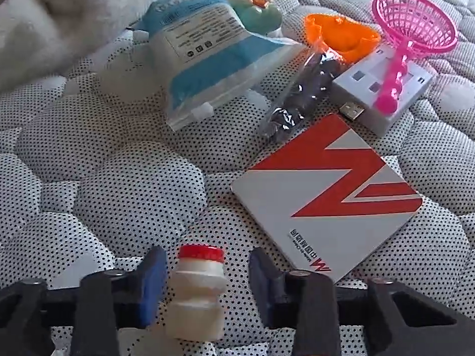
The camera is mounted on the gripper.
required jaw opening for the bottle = 2 cm.
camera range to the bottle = 16 cm.
